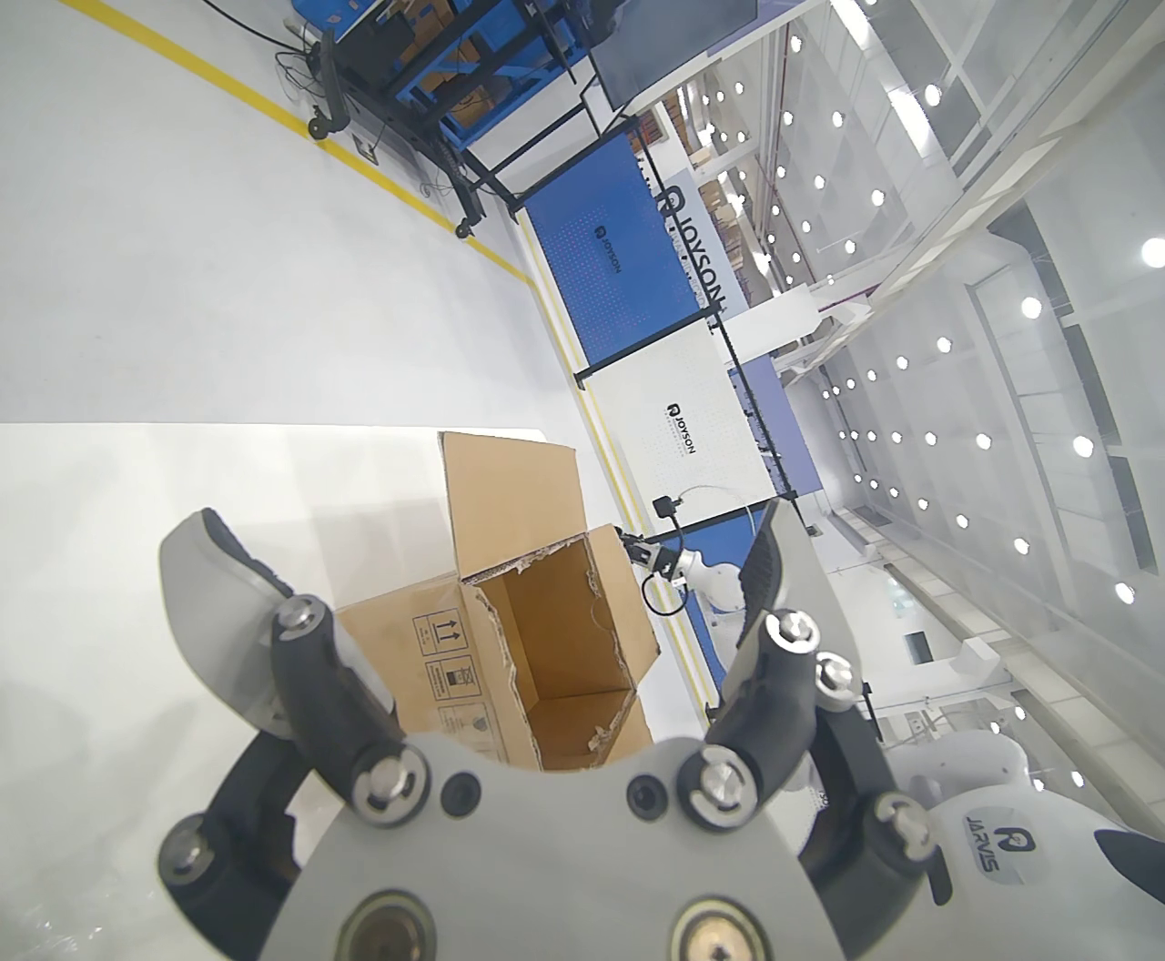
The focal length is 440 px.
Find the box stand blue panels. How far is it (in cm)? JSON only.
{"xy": [619, 256], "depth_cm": 316.9}
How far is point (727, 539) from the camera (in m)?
3.092
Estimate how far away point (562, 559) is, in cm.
63.4
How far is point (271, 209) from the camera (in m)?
1.325
